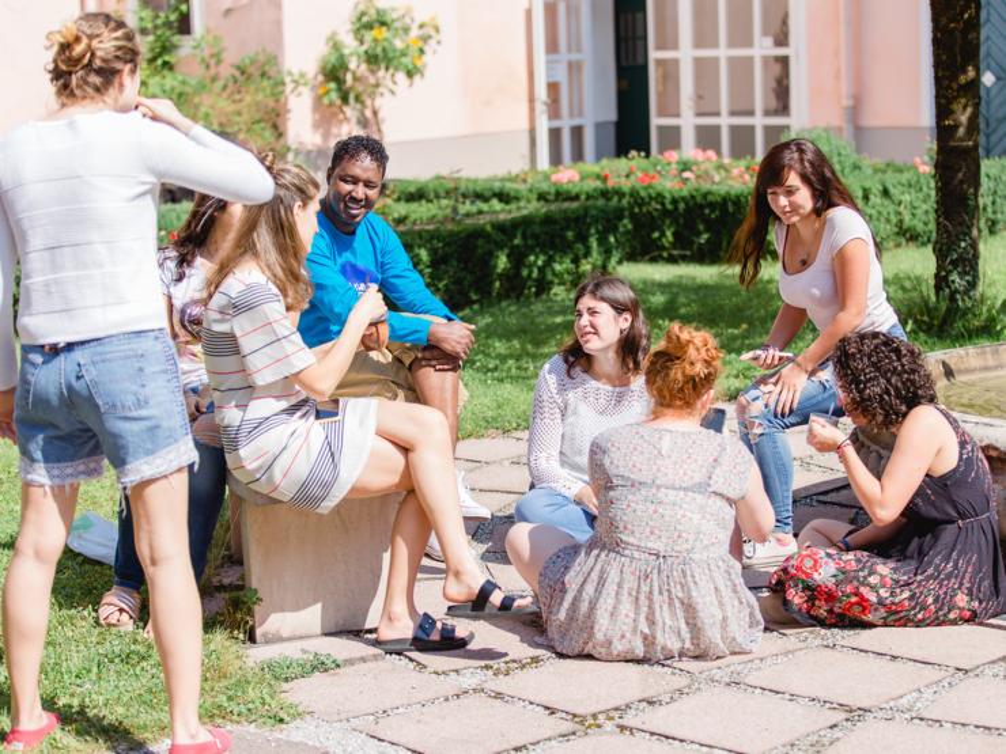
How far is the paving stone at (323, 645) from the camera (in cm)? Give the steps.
Edges: (246, 649), (378, 650)
Physical size ≈ 37.6 cm
Size in the image = sqrt((378 - 246)^2 + (650 - 649)^2) = 132 px
Focal length ≈ 1530 px
Depth = focal length * physical size / size in the image = 1530 * 37.6 / 132 = 435.8 cm
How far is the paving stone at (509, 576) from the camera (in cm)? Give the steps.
Edges: (484, 564), (530, 593)
Physical size ≈ 18.0 cm
Size in the image = sqrt((530 - 484)^2 + (593 - 564)^2) = 54 px
Depth = focal length * physical size / size in the image = 1530 * 18.0 / 54 = 510.0 cm
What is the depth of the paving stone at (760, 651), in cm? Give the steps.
Edges: (681, 670), (794, 637)
Physical size ≈ 32.3 cm
Size in the image = sqrt((794 - 681)^2 + (670 - 637)^2) = 118 px
Depth = focal length * physical size / size in the image = 1530 * 32.3 / 118 = 418.8 cm
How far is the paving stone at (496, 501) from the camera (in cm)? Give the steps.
Edges: (471, 493), (521, 496)
Physical size ≈ 19.5 cm
Size in the image = sqrt((521 - 471)^2 + (496 - 493)^2) = 50 px
Depth = focal length * physical size / size in the image = 1530 * 19.5 / 50 = 596.7 cm
